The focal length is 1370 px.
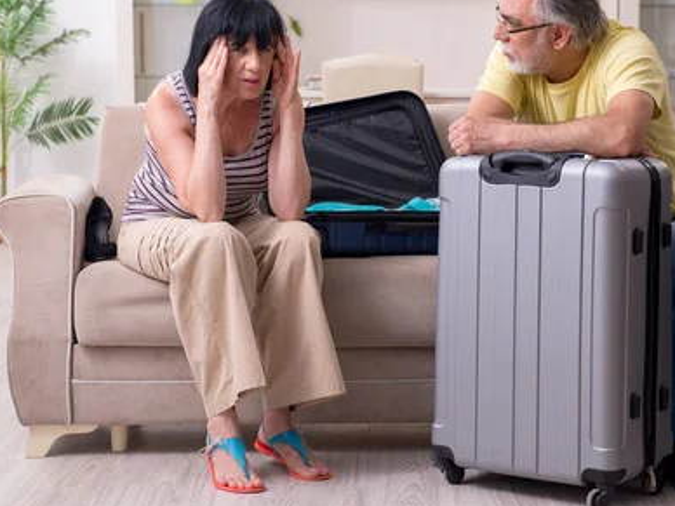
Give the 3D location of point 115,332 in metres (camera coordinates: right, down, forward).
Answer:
(-0.43, 0.16, 2.72)

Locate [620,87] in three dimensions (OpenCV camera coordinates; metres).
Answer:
(0.54, -0.31, 2.58)

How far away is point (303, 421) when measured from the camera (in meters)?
2.82

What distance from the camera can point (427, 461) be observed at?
2.77 m

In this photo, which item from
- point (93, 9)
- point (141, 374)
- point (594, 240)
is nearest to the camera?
point (594, 240)

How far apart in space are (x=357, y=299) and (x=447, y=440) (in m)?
0.36

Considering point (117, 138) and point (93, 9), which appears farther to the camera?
point (93, 9)

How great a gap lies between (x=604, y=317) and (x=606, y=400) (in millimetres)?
147

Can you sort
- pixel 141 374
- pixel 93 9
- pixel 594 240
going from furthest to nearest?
pixel 93 9, pixel 141 374, pixel 594 240

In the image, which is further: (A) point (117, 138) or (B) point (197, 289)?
(A) point (117, 138)

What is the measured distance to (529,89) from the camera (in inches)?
109

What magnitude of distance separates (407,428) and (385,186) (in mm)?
548

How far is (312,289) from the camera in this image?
2.61 meters

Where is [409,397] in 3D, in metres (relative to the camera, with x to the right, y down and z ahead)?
(0.15, 0.29, 2.78)

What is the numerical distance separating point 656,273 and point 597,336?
0.18 m

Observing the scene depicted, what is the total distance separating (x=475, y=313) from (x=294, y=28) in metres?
4.09

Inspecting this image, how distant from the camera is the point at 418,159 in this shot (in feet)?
10.3

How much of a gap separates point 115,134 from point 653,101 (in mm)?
1242

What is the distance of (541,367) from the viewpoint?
242cm

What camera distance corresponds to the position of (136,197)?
2.84 meters

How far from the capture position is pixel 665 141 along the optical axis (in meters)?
2.71

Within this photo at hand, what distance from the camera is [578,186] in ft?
7.72

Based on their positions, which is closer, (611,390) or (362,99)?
(611,390)
